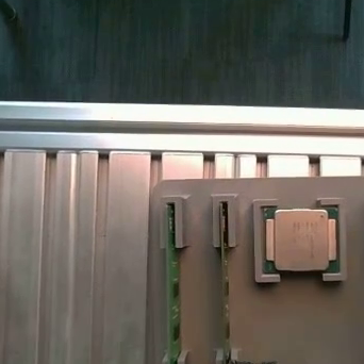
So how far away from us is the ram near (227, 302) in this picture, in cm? 29.1 centimeters.
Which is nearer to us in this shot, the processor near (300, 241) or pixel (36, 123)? The processor near (300, 241).
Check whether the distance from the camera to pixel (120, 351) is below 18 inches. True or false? True.
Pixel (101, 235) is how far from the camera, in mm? 324 millimeters.
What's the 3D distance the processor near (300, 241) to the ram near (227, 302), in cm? 6.8 centimeters.
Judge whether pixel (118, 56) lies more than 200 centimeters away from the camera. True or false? False.
